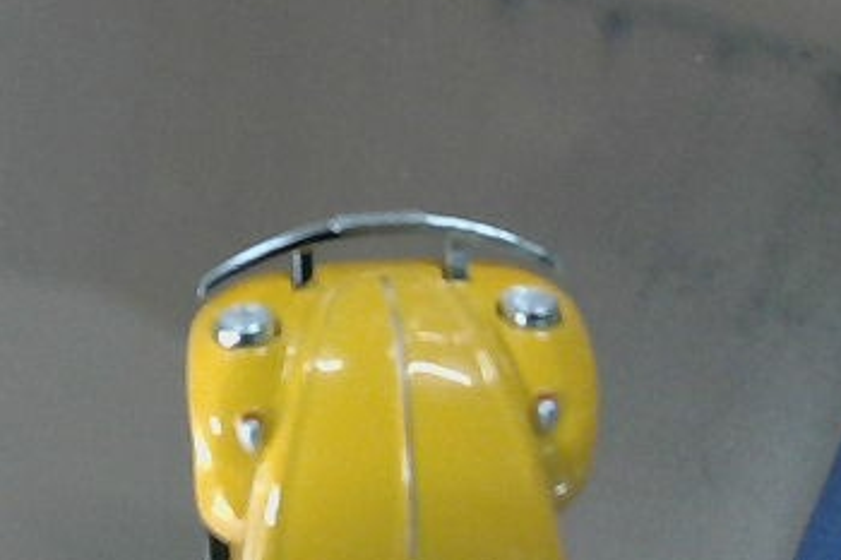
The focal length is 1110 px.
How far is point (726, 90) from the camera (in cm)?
20.0
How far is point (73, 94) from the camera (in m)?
0.200
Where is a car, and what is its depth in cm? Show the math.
Pixel: (392, 412)
Edges: (210, 528), (558, 528)
Apparent size = 558 - 210 = 348 px
True size ≈ 4.2 cm
Distance = focal length × true size / apparent size = 1110 × 4.2 / 348 = 13.4 cm
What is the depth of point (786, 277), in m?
0.207
